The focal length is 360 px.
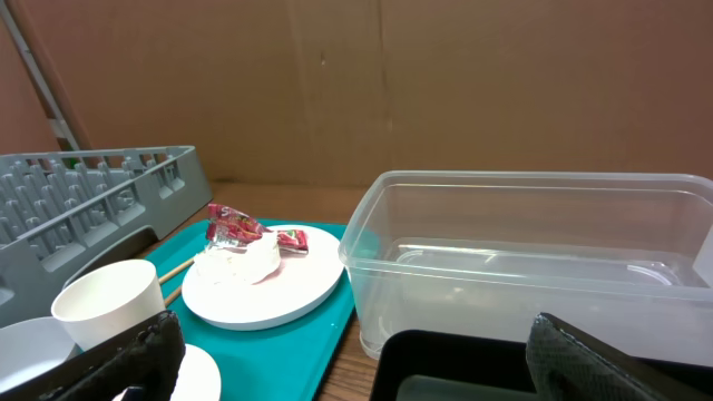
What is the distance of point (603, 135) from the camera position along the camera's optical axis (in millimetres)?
504

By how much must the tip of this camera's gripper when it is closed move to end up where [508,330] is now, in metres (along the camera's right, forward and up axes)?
(0.113, 0.167, -0.061)

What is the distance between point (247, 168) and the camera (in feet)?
2.395

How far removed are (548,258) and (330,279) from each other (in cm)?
24.7

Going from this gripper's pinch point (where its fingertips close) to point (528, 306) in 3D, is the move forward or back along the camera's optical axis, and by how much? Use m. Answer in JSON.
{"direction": "forward", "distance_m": 0.152}

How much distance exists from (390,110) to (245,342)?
0.403m

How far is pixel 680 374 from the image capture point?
0.232 metres

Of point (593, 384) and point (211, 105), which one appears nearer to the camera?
point (593, 384)

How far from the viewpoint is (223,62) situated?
0.642 meters

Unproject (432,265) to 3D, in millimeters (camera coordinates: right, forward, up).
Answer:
(92, 418, -77)

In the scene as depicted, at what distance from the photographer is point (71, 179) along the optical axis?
657 millimetres

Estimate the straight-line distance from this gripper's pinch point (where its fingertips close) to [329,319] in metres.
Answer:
0.280

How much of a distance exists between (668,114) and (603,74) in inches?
3.93

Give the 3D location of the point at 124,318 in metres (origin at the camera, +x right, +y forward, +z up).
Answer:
(-0.180, 0.281, -0.094)

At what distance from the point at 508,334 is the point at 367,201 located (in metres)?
0.168

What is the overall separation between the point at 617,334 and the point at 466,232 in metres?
0.201

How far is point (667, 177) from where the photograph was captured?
1.148ft

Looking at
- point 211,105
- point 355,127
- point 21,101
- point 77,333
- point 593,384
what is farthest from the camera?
point 21,101

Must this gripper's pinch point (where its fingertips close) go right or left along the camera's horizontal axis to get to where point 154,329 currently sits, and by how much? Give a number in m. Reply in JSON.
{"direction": "left", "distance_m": 0.046}

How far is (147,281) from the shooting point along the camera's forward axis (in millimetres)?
315

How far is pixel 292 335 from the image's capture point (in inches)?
13.61

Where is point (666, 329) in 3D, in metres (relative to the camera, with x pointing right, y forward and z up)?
(0.198, 0.226, -0.082)

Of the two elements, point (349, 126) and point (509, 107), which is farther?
point (349, 126)

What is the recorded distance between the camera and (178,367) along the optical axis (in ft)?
0.309

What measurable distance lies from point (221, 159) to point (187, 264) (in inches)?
12.77

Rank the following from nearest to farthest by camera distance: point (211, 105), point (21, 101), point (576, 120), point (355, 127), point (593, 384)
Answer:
1. point (593, 384)
2. point (576, 120)
3. point (355, 127)
4. point (211, 105)
5. point (21, 101)

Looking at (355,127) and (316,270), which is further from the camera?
(355,127)
